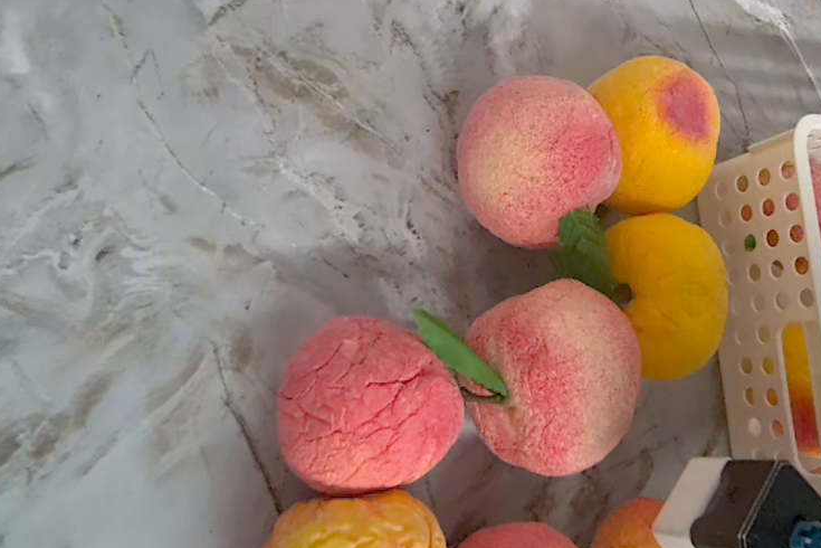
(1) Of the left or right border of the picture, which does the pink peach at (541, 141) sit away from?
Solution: left
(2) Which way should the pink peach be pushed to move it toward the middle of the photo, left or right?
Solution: left
